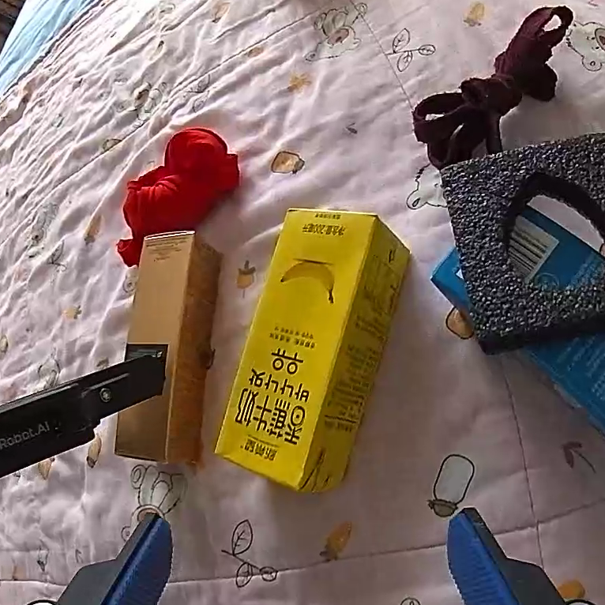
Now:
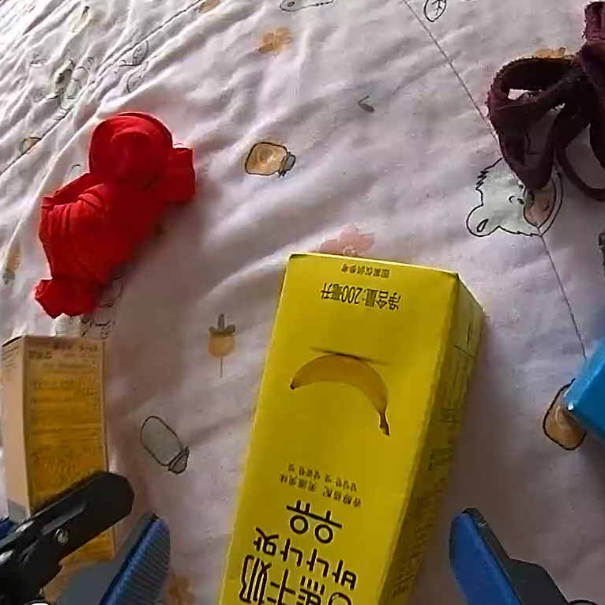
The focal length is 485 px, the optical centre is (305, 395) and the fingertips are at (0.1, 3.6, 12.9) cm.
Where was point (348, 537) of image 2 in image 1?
[306, 367]
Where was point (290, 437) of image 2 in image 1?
[277, 310]
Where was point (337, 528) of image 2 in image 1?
[300, 363]
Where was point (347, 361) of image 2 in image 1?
[313, 264]
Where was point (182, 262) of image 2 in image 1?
[225, 228]
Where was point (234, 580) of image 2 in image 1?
[234, 407]
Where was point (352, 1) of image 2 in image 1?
[352, 56]
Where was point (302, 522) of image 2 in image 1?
[280, 362]
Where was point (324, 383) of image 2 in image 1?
[299, 278]
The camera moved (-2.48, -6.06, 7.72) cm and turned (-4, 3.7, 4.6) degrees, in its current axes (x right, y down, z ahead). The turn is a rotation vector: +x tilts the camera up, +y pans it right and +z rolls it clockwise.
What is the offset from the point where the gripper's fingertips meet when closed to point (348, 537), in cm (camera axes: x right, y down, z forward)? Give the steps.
In image 1: (306, 367)
Lens distortion: small
Corrected for the turn = (306, 367) rotated by (4, -3.7, -4.6) degrees = (271, 334)
Disparity in y = 334 − 537 = -203 px
Pixels from centre = 334 − 395 = -61 px
Depth = (focal length × move down − pixels from centre × move ahead) / disparity = (485 × (-6.06) − (-61) × 7.72) / (-203) = (-2939.1 − (-470.92)) / (-203) = -2468.18 / (-203) = 12.2 cm
Right of the camera = (x − centre x) × depth / focal length = (348 − 305) × 12.2 / 485 = 1.1 cm
Down from the camera = (y − centre y) × depth / focal length = (537 − 395) × 12.2 / 485 = 3.6 cm
Offset = (right, down, depth) − fingertips = (1.1, 3.6, 12.2) − (0.1, 3.6, 12.9) = (1.0, 0.0, -0.7) cm
Between the fingers? yes
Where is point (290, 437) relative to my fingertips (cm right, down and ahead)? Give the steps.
In image 1: (277, 310)
Lens distortion: small
Corrected for the turn = (277, 310) rotated by (4, -3.7, -4.6) degrees = (237, 278)
Disparity in y = 278 − 437 = -159 px
Pixels from centre = 278 − 395 = -117 px
Depth = (focal length × move down − pixels from centre × move ahead) / disparity = (485 × (-6.06) − (-117) × 7.72) / (-159) = (-2939.1 − (-903.24)) / (-159) = -2035.86 / (-159) = 12.8 cm
Right of the camera = (x − centre x) × depth / focal length = (290 − 305) × 12.8 / 485 = -0.4 cm
Down from the camera = (y − centre y) × depth / focal length = (437 − 395) × 12.8 / 485 = 1.1 cm
Offset = (right, down, depth) − fingertips = (-0.4, 1.1, 12.8) − (0.1, 3.6, 12.9) = (-0.5, -2.5, -0.1) cm
Between the fingers? no
